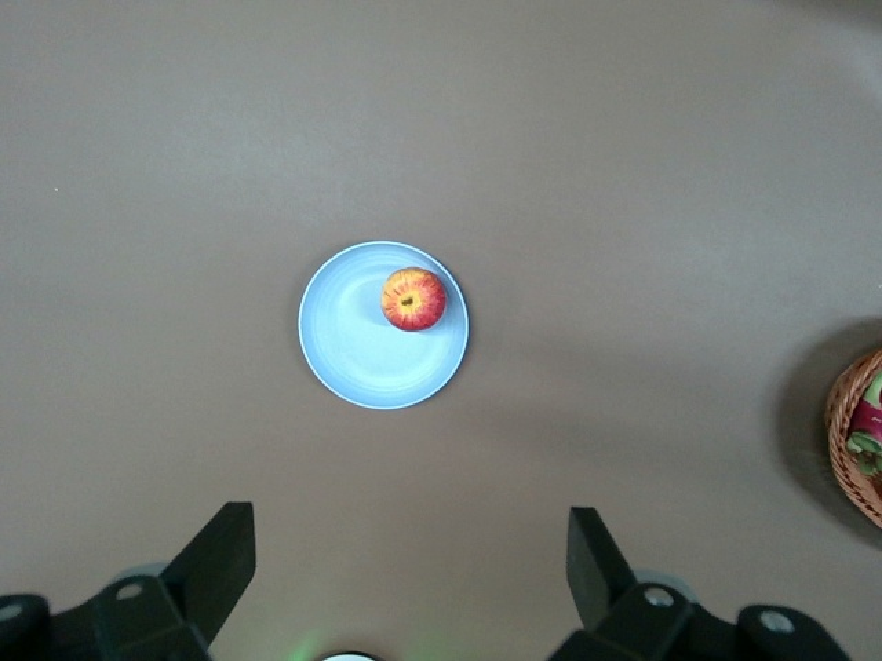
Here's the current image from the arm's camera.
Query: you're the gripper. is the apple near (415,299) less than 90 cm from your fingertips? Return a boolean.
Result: True
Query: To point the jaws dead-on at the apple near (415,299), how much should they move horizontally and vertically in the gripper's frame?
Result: Left: 2.3 cm, up: 6.5 cm
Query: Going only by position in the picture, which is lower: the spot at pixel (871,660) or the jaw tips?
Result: The spot at pixel (871,660)
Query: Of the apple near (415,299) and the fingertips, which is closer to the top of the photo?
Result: The apple near (415,299)
